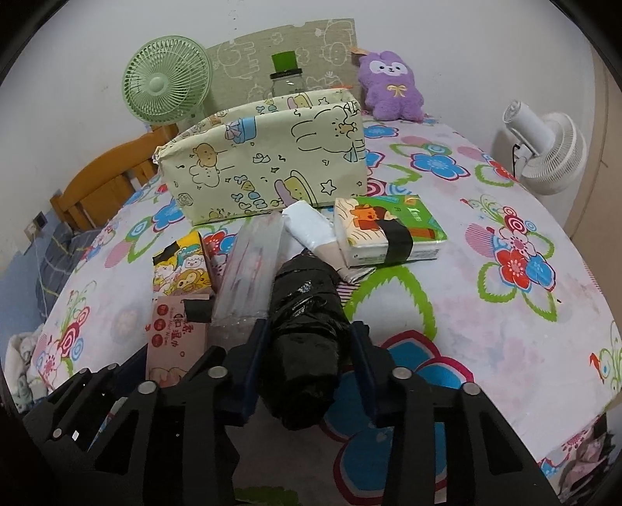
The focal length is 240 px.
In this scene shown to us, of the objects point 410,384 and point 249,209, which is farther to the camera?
point 249,209

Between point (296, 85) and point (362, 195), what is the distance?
38.0 cm

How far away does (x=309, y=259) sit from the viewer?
5.91 inches

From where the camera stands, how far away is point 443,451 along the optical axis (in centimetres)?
7.6

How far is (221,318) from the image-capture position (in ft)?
0.406

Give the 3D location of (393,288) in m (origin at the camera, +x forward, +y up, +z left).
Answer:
(0.150, -0.014, -0.055)

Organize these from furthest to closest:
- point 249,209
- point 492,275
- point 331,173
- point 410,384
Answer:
point 249,209
point 331,173
point 492,275
point 410,384

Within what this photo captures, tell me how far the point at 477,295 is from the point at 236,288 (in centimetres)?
15.6

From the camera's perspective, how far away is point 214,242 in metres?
0.219

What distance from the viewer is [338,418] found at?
0.334 ft

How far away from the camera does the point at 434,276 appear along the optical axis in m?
0.149

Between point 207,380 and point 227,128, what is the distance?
18.0cm

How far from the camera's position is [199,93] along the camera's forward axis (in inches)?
14.17

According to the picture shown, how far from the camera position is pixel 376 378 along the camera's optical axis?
7.4cm

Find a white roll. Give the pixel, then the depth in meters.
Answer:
[307, 225], 0.186 meters

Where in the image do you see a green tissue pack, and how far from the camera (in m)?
[393,229], 0.145 m

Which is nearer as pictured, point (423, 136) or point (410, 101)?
point (423, 136)

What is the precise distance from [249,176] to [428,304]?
176mm

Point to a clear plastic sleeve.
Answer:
(253, 268)

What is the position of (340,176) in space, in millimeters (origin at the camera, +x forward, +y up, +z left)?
(194, 77, -27)
